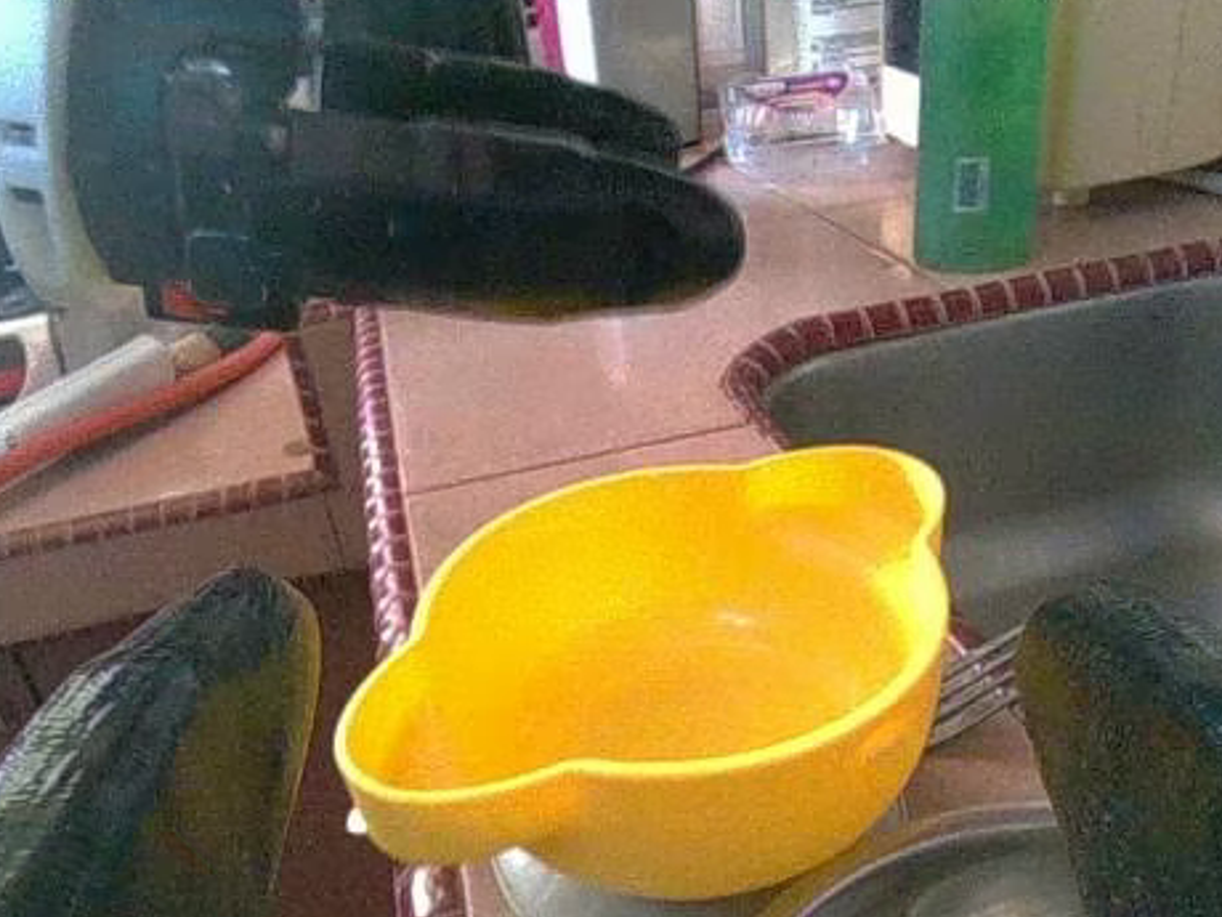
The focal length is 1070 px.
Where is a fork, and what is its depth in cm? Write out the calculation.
Pixel: (981, 689)
Endpoints: (959, 661), (992, 715)
Span in pixels = sqrt((992 - 959)**2 + (715 - 661)**2) = 63 px
Real span ~ 1.7 cm
Distance = focal length * real span / span in pixels = 1070 * 1.7 / 63 = 28.9 cm
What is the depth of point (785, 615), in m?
0.257
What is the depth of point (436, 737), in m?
0.217
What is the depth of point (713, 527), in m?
0.263
